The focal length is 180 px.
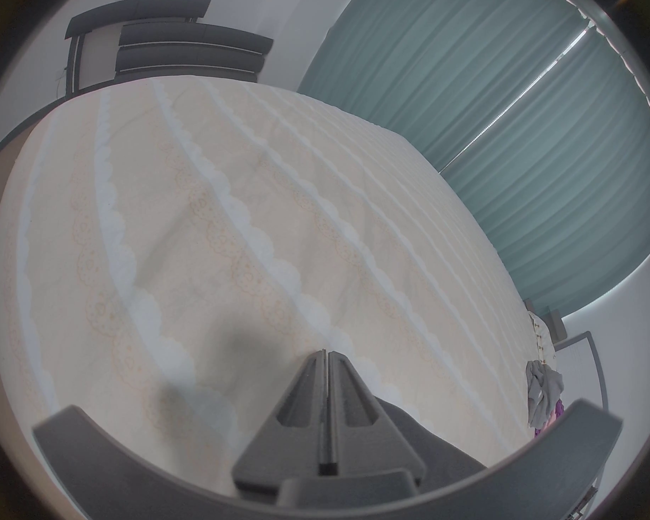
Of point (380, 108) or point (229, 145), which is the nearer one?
point (229, 145)

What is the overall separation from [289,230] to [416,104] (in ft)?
5.432

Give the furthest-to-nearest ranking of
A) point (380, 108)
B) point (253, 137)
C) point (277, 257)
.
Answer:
1. point (380, 108)
2. point (253, 137)
3. point (277, 257)

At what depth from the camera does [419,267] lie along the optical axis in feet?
0.686

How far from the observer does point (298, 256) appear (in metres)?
0.129

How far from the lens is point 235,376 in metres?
0.075

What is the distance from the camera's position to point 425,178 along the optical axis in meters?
0.530

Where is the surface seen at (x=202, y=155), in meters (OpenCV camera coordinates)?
(-0.106, -0.090, 0.128)

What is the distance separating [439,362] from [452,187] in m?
1.479

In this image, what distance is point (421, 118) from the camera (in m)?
1.082

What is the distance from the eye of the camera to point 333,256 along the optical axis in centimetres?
14.6

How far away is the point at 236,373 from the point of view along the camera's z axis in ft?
0.249

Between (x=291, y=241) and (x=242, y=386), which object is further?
(x=291, y=241)

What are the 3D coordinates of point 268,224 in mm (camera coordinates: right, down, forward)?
(-41, -26, 129)

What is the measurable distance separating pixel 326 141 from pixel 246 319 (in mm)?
285

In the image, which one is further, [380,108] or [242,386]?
[380,108]

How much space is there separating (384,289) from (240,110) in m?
0.295

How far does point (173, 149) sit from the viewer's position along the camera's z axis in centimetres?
11.5

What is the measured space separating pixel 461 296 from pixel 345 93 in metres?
1.954

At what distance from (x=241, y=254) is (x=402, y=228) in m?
0.205

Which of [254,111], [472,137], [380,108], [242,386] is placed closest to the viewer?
[242,386]

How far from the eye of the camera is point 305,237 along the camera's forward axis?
0.141m

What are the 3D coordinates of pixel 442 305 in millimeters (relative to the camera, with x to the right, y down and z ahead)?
(146, 56, 199)
